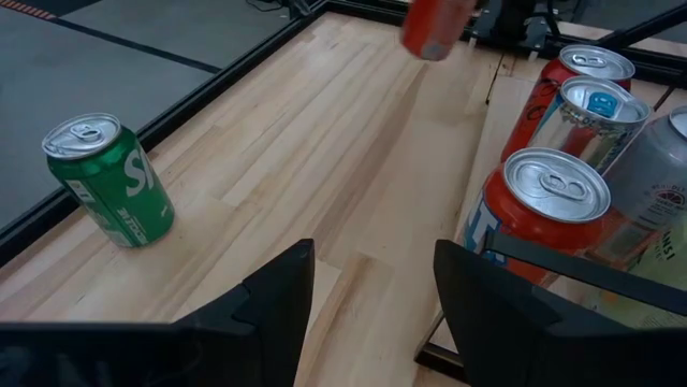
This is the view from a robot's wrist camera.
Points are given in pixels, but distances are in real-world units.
How far is point (x=602, y=92) located from point (x=353, y=72)?
=> Roughly 405 mm.
Pick the farther one: point (x=267, y=135) or point (x=496, y=360).
=> Point (x=267, y=135).
Of point (x=670, y=224) and point (x=222, y=226), which lies nearer to the camera?
=> Point (x=670, y=224).
For this image, determine the depth of point (x=195, y=34).
=> Roughly 2406 mm.
